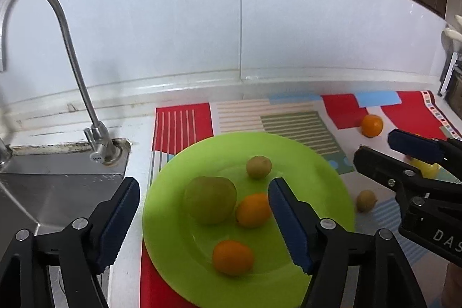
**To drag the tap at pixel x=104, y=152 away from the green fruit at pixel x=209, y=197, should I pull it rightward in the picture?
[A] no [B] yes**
A

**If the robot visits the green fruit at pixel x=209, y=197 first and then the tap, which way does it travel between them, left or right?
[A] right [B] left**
B

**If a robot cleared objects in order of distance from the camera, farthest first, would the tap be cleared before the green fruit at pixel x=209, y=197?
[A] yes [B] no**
A

